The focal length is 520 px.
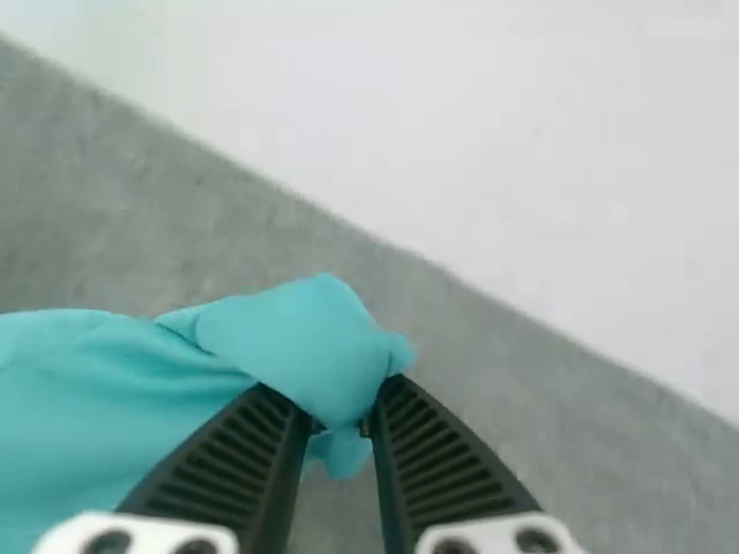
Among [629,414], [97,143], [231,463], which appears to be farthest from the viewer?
[629,414]

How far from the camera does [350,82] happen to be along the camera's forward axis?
0.295m

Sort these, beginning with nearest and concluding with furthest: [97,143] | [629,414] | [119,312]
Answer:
1. [119,312]
2. [97,143]
3. [629,414]

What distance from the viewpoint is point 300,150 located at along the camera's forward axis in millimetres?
327

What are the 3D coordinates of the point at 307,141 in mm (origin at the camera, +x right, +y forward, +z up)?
(-46, 323, 85)

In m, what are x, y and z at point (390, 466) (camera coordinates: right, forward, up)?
(0.001, 0.097, -0.035)

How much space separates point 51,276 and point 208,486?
0.206m

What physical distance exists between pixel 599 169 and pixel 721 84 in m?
0.069

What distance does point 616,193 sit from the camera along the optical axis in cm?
31.1

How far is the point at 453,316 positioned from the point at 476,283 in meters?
0.040

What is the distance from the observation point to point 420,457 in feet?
0.322

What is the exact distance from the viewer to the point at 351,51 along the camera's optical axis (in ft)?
0.925

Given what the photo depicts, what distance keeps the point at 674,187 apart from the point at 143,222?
298 mm

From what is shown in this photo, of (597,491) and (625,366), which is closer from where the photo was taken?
(597,491)

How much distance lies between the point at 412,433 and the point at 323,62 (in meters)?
0.243

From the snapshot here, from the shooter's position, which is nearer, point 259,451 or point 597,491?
point 259,451

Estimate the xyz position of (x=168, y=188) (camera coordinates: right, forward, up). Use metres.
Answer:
(-0.123, 0.300, 0.051)

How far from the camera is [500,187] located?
1.062ft

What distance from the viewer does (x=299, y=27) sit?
0.278 meters

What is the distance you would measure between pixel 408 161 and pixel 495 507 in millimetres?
263

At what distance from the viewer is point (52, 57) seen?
312mm

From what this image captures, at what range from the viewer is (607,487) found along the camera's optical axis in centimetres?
32.8
